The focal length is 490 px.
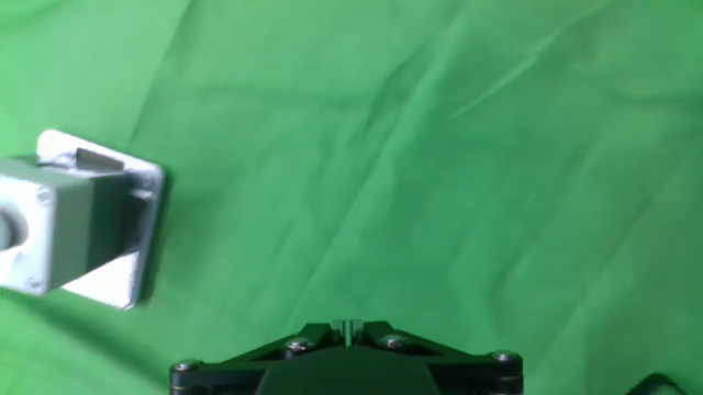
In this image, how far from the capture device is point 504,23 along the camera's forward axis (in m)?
0.343

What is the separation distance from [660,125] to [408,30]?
7.56 inches

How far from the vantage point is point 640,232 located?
37.4 cm

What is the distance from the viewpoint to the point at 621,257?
1.244ft

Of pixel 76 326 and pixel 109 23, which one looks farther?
pixel 76 326

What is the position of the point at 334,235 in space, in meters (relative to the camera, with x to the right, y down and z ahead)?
(-0.016, 0.033, 0.387)

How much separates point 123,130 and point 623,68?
0.364 meters

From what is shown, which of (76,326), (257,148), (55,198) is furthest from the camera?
(76,326)

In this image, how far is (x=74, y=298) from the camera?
16.02 inches

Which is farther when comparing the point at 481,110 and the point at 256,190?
the point at 256,190

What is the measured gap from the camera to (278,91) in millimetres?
364

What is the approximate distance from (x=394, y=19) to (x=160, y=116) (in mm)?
186

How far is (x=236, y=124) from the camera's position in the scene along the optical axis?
371 mm

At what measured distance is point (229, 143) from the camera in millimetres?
374

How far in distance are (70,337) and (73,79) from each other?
0.697 ft

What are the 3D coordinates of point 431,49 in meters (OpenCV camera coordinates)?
(0.054, -0.101, 0.351)

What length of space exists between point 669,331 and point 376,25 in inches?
12.91

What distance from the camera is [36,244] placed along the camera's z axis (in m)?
0.289

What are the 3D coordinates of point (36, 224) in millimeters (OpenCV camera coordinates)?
(-183, 18, 287)

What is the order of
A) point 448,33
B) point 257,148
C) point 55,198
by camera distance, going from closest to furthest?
point 55,198 < point 448,33 < point 257,148

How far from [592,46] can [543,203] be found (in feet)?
0.377

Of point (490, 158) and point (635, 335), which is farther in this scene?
point (635, 335)

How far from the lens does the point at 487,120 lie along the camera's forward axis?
1.181ft
